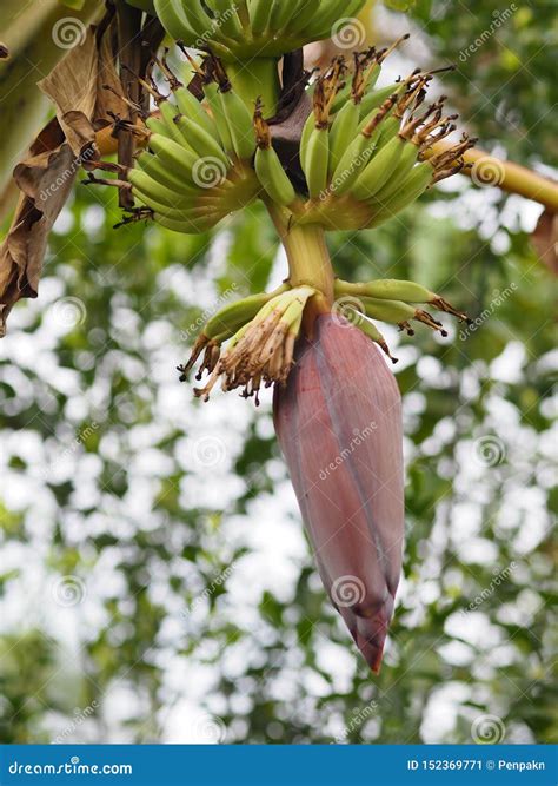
What's your best estimate of how long the banana bract is? Tell me briefly.
It's 22.4 cm long.
Longest visible extent of the green banana at column 397, row 294? Tell me briefly.
9.4 cm or so.
How far should the jaws open to grab the banana bract? Tell me briefly.
I'd estimate 6.9 cm.
What's the camera's distance to the banana bract? Tell me briefly.
Looks like 96.5 cm.
I'm curious how wide the green fruit cluster at column 197, row 160 is. Tell me briefly.
Somewhere near 10.1 cm.
